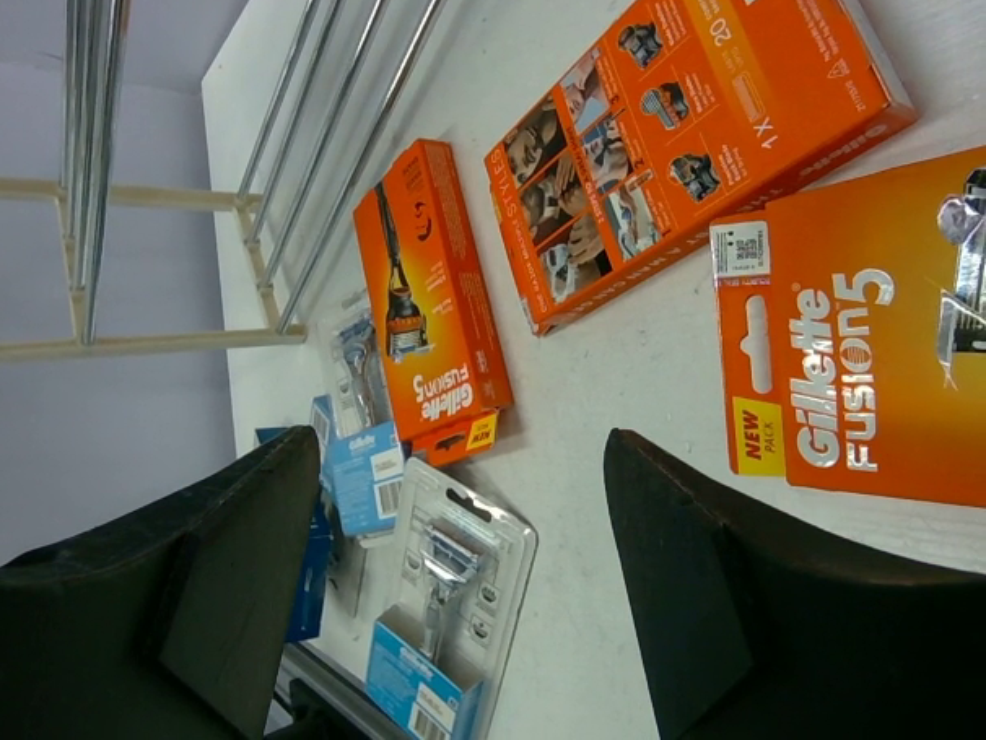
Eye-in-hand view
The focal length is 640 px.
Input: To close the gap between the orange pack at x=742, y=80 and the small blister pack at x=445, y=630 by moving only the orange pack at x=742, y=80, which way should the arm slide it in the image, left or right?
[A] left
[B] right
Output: A
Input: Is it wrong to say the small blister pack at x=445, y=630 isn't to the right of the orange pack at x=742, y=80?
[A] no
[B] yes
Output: A
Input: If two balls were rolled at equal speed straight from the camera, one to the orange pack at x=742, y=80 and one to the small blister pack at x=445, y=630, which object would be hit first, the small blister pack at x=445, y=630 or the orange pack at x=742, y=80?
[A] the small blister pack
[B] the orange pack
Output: B
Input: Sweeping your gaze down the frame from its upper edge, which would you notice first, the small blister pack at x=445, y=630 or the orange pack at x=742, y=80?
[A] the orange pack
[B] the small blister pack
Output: A
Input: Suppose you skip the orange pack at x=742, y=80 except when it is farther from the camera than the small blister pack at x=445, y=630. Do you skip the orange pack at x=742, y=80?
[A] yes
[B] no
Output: A
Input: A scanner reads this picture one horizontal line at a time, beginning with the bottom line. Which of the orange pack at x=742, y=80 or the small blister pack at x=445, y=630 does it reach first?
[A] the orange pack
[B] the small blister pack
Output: B
